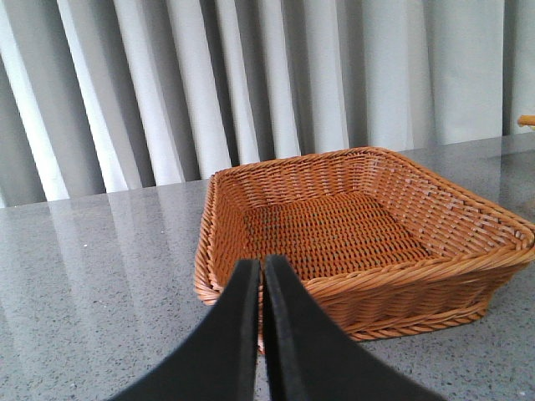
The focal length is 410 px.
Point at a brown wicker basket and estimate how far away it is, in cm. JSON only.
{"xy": [468, 266], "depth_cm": 24.9}
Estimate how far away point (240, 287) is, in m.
0.09
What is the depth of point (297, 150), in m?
0.76
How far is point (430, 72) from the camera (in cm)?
76.8
